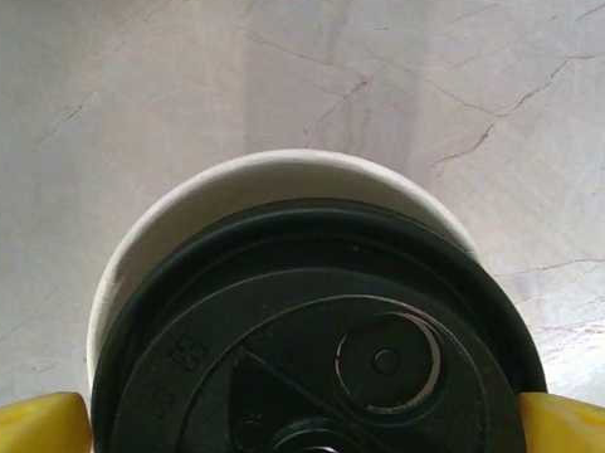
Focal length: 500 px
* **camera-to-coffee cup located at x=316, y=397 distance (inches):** 3
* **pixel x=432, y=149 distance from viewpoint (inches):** 8
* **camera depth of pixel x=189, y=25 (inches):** 8
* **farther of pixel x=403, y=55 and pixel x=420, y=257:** pixel x=403, y=55
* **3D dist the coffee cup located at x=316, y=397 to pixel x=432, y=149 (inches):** 6
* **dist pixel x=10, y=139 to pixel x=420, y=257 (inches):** 8
